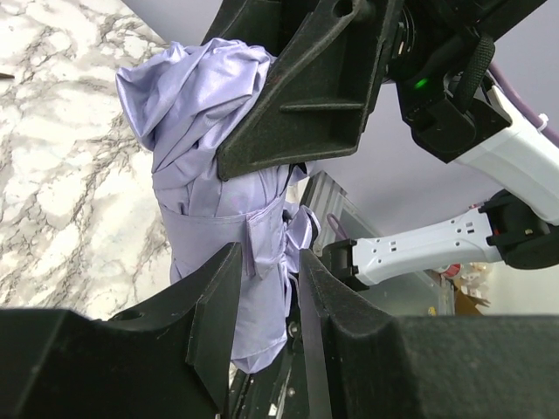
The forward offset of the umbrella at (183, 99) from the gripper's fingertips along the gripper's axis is 2.5 centimeters.
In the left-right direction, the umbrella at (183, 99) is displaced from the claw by 2.8 centimeters to the left.
